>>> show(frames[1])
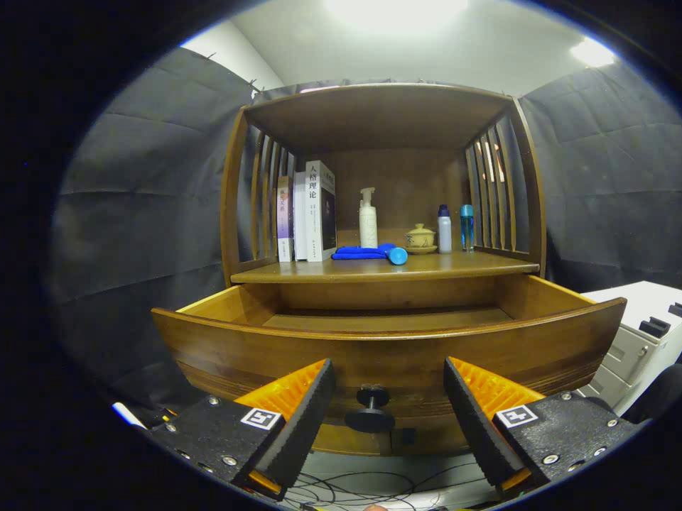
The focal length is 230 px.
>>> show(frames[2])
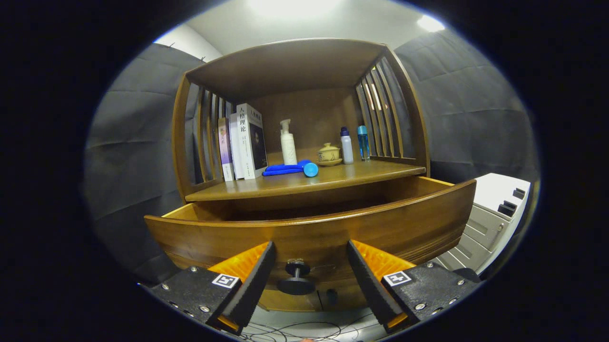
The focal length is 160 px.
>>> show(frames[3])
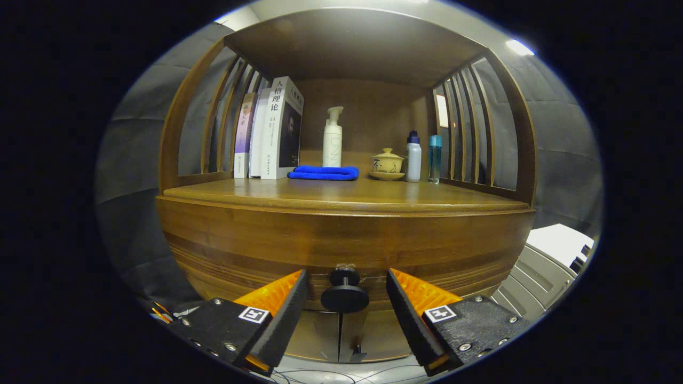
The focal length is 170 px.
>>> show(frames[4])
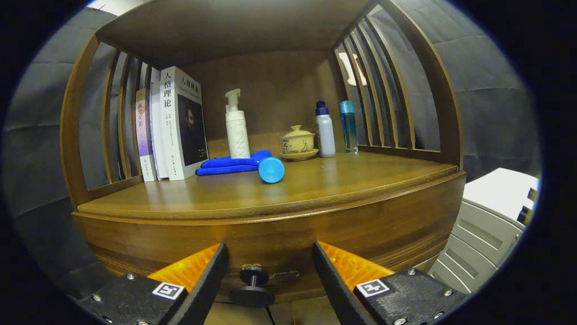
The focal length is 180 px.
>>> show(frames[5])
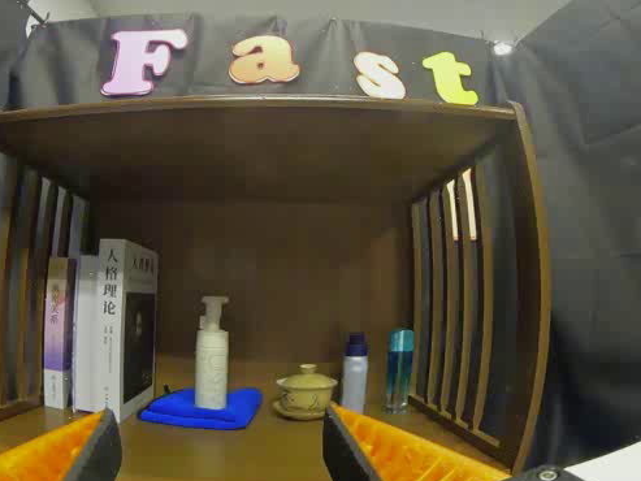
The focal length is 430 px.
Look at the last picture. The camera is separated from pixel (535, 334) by 33.7 cm.
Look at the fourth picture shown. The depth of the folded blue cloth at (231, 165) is 34.2 cm.
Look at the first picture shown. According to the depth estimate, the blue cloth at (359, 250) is 54.3 cm from the camera.
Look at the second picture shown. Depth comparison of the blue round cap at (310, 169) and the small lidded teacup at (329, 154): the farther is the small lidded teacup.
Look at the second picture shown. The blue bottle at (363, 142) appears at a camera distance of 51.6 cm.
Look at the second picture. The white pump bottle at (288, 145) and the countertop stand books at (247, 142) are 13.6 cm apart.
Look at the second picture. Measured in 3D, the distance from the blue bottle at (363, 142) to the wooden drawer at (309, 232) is 47.2 cm.
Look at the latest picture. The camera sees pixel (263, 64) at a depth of 131.0 cm.
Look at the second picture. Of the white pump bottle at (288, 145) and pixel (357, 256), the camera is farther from the white pump bottle at (288, 145).
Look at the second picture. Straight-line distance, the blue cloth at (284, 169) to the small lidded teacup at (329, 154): 15.2 cm.
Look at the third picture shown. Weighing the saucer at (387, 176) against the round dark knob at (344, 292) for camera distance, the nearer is the round dark knob.
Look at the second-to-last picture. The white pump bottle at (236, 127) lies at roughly 37.3 cm from the camera.
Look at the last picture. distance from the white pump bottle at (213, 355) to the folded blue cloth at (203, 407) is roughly 8.4 cm
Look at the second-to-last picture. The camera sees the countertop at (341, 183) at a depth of 18.1 cm.
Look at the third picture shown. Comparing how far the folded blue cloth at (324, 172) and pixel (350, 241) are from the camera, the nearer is pixel (350, 241).
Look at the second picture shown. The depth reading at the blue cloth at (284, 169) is 46.6 cm.
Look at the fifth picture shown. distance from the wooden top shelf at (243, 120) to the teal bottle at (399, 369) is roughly 43.9 cm
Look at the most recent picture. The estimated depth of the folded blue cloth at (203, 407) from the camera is 51.2 cm.
